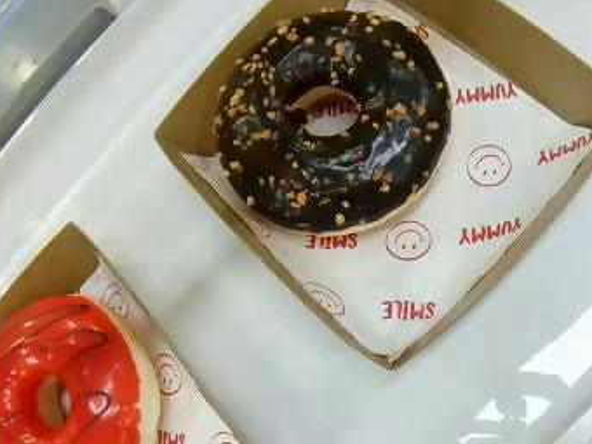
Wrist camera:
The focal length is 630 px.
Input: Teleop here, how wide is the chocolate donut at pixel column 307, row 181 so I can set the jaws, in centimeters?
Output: The width of the chocolate donut at pixel column 307, row 181 is 9 centimeters.
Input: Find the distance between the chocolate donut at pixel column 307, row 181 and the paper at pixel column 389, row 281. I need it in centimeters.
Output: In the real scene, the chocolate donut at pixel column 307, row 181 and the paper at pixel column 389, row 281 are separated by 5 centimeters, point to point.
